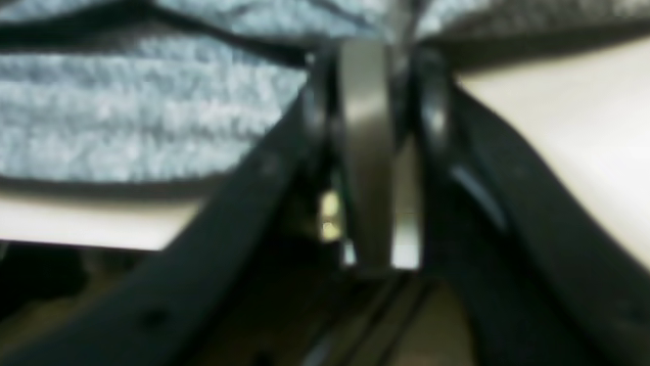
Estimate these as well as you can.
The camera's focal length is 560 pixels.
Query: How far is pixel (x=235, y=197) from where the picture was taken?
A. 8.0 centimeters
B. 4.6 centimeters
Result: A.
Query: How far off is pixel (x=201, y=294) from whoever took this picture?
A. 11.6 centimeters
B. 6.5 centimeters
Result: B.
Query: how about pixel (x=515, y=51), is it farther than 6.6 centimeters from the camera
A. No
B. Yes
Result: B.
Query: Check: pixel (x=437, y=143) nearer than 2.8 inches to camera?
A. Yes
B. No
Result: B.
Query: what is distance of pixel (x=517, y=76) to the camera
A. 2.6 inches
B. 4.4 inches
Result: B.
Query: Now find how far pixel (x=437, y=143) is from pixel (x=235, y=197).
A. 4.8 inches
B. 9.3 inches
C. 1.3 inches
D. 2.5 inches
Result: C.
